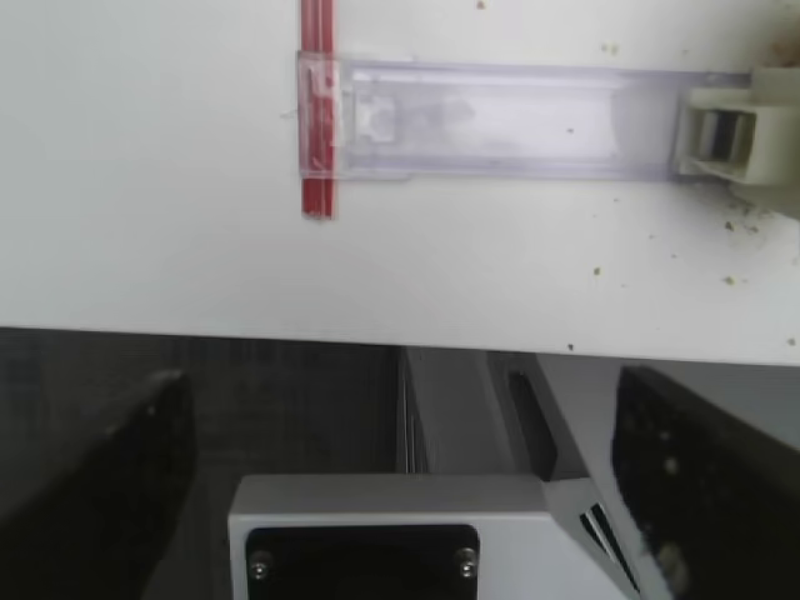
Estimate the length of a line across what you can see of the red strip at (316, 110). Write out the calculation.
Physical size ~ 1.2 cm
Edge pixels: (298, 110), (335, 110)
Apparent size = 335 - 298 = 37 px
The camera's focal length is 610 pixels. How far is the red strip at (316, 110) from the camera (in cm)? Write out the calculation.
Depth = focal length * physical size / apparent size = 610 * 1.2 / 37 = 19.8 cm
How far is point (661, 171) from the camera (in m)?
0.205
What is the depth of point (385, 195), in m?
0.209
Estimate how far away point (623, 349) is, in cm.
22.7
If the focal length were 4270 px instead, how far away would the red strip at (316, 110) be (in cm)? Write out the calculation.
Depth = focal length * physical size / apparent size = 4270 * 1.2 / 37 = 138.5 cm
